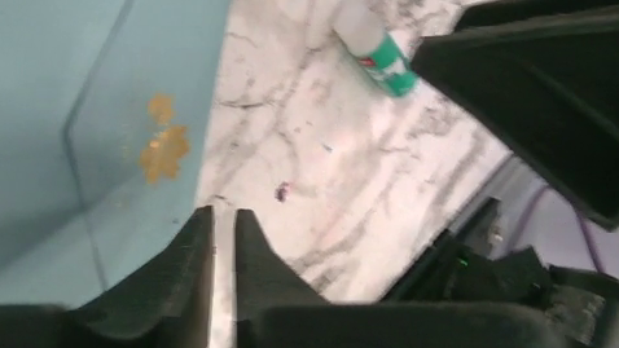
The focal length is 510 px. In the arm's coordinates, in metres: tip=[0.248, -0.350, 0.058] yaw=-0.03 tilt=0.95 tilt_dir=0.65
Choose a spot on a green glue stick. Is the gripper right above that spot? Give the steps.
Green glue stick: pixel (360, 27)
Going straight down, the gripper lands at: (140, 183)
Offset right in the image ≈ 0.115 m
Offset up in the image ≈ 0.045 m
Image right, in the arm's axes = (cos(yaw), sin(yaw)) = (cos(-0.03), sin(-0.03)) = (1.000, -0.030)
Image up, in the arm's axes = (-sin(yaw), cos(yaw)) = (0.030, 1.000)
Move = offset right × image right + offset up × image up = 0.115 × (1.000, -0.030) + 0.045 × (0.030, 1.000) = (0.116, 0.042) m
Target = tip + move = (0.248, -0.350) + (0.116, 0.042) = (0.364, -0.308) m
Distance to move = √(0.116² + 0.042²) = 0.123 m
Lined up (within 0.02 m)? 0.123 ≥ 0.02, so no
